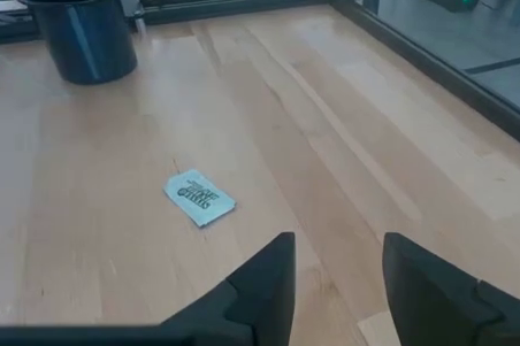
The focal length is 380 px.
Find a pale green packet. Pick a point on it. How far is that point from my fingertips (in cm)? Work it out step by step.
Where the fingertips would meet: pixel (347, 257), depth ~ 10.9 cm
Pale green packet: pixel (205, 202), depth ~ 30.0 cm
Ahead = object depth - fingertip depth = 30.0 - 10.9 = 19.1 cm
Right of the fingertips ~ -9.5 cm
Down from the fingertips ~ -1.1 cm
Straight-line distance = sqrt(ahead**2 + right**2 + down**2) = sqrt(19.1**2 + (-9.5)**2 + (-1.1)**2) = 21.4 cm
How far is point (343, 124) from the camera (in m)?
0.39
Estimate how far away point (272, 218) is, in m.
0.29
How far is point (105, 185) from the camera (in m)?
0.31
